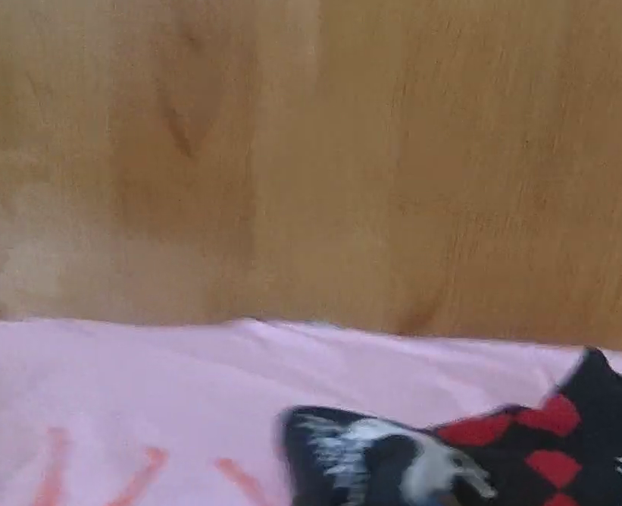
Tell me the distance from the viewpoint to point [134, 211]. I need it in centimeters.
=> around 34.2cm
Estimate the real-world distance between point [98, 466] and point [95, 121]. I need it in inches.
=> around 8.4in
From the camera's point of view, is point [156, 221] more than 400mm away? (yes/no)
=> no
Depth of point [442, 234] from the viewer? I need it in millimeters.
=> around 329mm
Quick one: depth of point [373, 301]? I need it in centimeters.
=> around 34.5cm
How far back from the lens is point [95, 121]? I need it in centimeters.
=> around 32.9cm
